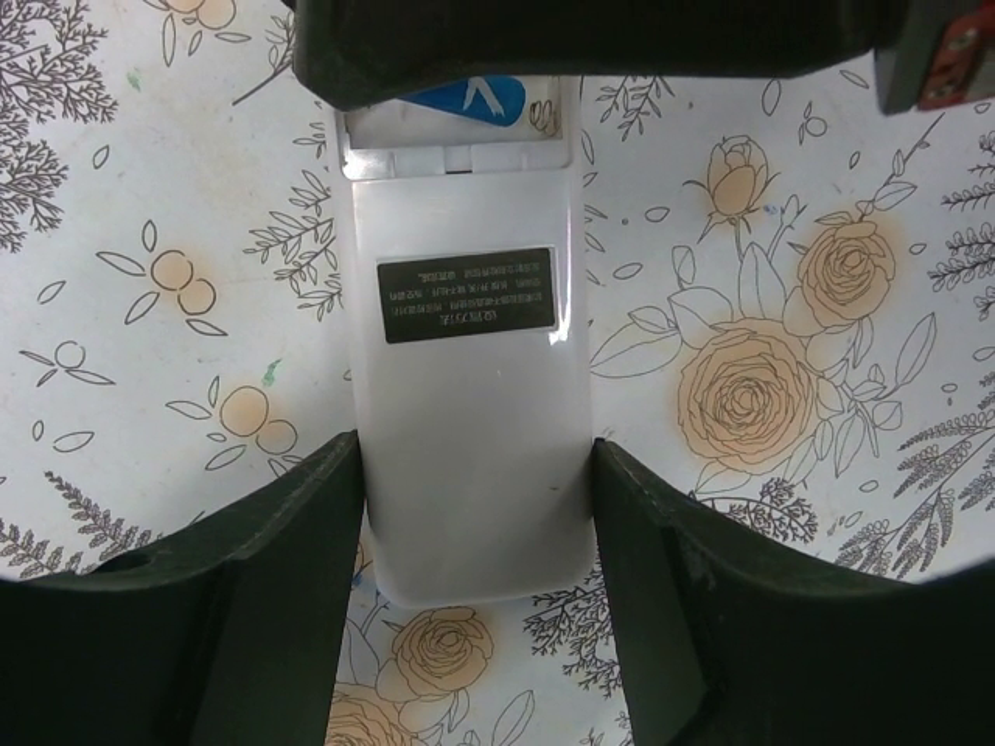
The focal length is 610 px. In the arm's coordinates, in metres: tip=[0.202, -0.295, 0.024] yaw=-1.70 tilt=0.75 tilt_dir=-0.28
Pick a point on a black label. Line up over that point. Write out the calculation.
Black label: at (478, 294)
Spot straight below the gripper: (479, 452)
Offset right in the image ≈ -0.002 m
Offset up in the image ≈ 0.038 m
Image right, in the arm's axes = (cos(yaw), sin(yaw)) = (cos(-1.70), sin(-1.70)) = (-0.129, -0.992)
Image up, in the arm's axes = (-sin(yaw), cos(yaw)) = (0.992, -0.129)
Move = offset right × image right + offset up × image up = -0.002 × (-0.129, -0.992) + 0.038 × (0.992, -0.129) = (0.038, -0.003) m
Goal = tip + move = (0.202, -0.295) + (0.038, -0.003) = (0.240, -0.298) m
Length of the move = √(0.038² + (-0.003)²) = 0.038 m
Lined up to begin with (within 0.02 m)? 0.038 ≥ 0.02, so no
